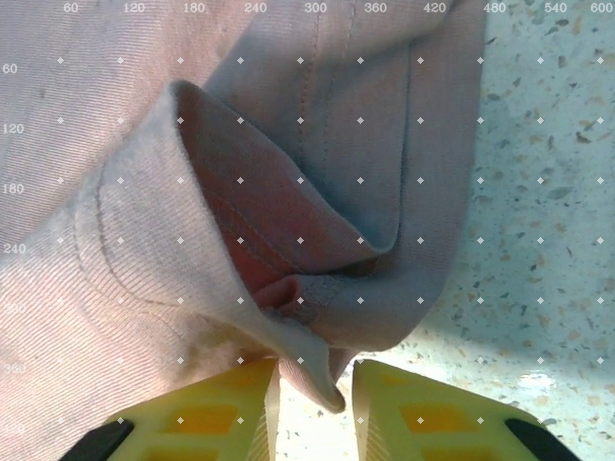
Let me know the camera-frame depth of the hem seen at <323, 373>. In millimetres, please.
It's 85 mm away.
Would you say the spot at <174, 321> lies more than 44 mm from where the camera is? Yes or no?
yes
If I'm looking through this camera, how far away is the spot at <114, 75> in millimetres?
Estimated at 110 mm.
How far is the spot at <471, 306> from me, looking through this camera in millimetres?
Its depth is about 101 mm.
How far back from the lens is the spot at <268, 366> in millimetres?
It's 85 mm away.
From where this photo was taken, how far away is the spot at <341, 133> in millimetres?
93 mm from the camera.
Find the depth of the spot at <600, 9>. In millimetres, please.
Approximately 82 mm.
